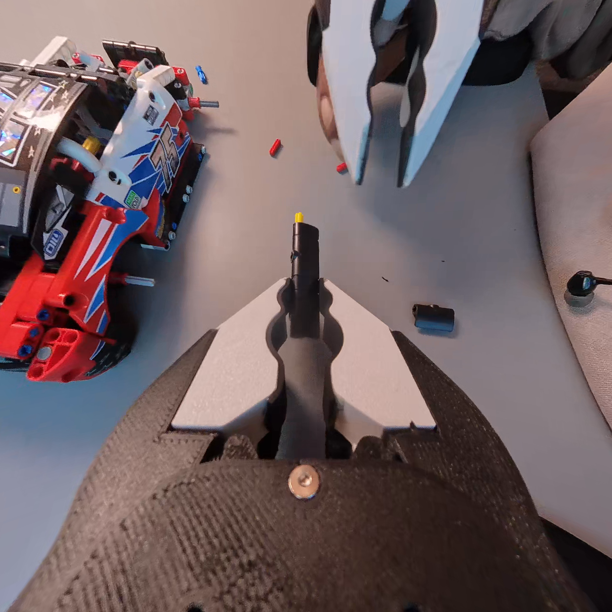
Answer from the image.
[request] Depth of pixel 488,432 from the viewer? Reply in plain English.
[reply] From the viewpoint of this photo, pixel 488,432 is 2.5 inches away.
[request] Which is the far one, pixel 16,393 or pixel 431,59? Reply in plain English.
[reply] Ranking pixel 16,393 and pixel 431,59 by depth, the farther comes out as pixel 16,393.
[request] Let me know the depth of pixel 487,267. Reply in plain English.
[reply] The distance from the camera to pixel 487,267 is 7.2 inches.
[request] Pixel 85,131 is less than 4 inches from camera, true? (yes/no)
[reply] no
